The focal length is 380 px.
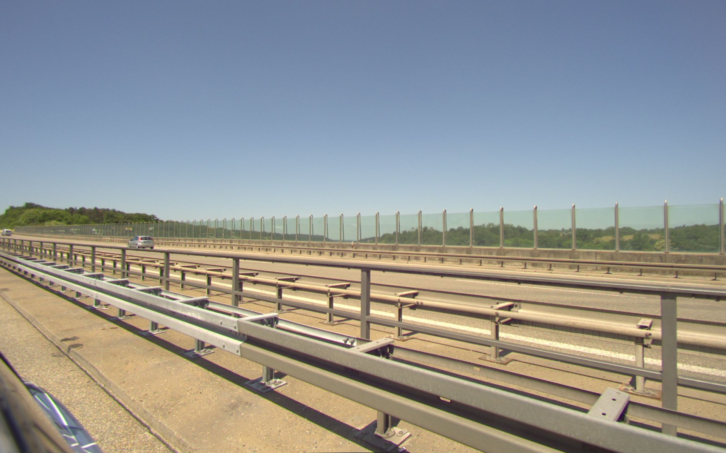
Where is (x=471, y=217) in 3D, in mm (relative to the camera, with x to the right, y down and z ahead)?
(7569, -508, 24988)

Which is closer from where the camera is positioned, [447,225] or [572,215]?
[572,215]

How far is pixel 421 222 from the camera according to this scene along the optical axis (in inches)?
1075

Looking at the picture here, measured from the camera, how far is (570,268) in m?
20.8

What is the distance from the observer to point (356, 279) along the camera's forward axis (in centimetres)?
1457

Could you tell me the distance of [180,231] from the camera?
53.9 meters

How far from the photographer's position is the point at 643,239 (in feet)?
61.7

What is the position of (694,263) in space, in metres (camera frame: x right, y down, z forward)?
(15.56, 1.71, 17.41)

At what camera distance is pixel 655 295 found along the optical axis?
36.6 ft

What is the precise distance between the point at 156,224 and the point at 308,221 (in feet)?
123

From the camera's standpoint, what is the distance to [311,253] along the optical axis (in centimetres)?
3513

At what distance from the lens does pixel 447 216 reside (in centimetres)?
2595

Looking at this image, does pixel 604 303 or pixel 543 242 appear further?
pixel 543 242

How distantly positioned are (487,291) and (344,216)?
22.0 meters

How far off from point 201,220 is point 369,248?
29.3 meters

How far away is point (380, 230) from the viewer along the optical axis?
30064mm

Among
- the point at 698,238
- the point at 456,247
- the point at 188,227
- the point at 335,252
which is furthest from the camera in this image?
the point at 188,227

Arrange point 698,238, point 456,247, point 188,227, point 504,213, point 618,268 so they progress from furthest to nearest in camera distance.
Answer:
point 188,227, point 456,247, point 504,213, point 618,268, point 698,238

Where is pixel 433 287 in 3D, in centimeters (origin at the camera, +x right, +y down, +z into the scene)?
(247, 196, 1217)

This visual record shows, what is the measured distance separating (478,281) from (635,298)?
16.1 feet

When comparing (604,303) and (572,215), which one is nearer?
(604,303)

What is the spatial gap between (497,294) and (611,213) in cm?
1301

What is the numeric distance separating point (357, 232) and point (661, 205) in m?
19.9
